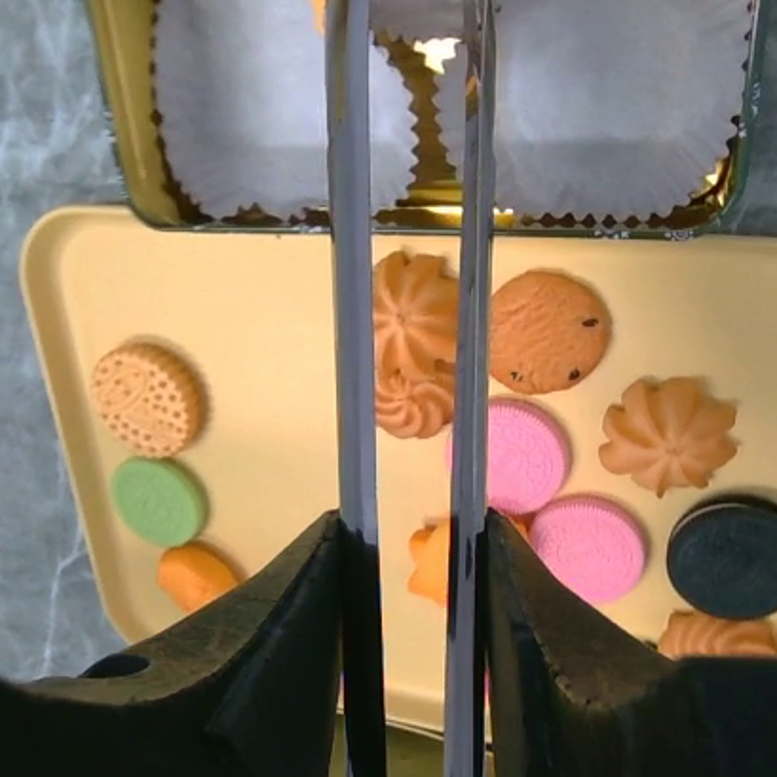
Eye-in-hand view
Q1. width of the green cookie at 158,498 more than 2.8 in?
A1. No

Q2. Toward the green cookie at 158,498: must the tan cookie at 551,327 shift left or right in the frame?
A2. left

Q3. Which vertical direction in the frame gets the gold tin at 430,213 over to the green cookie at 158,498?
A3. down

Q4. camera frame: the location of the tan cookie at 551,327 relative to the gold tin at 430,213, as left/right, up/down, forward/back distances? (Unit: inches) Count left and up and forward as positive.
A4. -1.5, -1.2, +0.9

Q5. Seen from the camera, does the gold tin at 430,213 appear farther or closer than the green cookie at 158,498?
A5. closer

